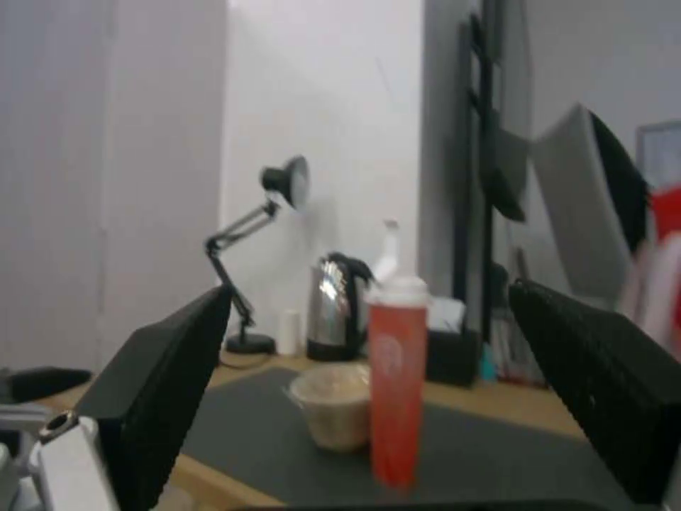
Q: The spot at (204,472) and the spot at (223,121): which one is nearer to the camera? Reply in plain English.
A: The spot at (204,472) is in front.
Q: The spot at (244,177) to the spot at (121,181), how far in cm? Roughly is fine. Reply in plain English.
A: Roughly 41 centimetres in a straight line.
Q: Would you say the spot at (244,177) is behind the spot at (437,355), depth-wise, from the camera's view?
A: yes
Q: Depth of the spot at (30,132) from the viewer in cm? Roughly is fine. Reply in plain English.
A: Looks like 102 centimetres.
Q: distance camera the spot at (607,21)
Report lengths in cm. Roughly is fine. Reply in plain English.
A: About 244 centimetres.
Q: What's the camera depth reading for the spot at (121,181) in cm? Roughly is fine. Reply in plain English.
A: Roughly 117 centimetres from the viewpoint.
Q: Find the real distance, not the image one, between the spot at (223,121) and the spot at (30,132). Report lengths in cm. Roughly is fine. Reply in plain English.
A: Just about 60 centimetres.
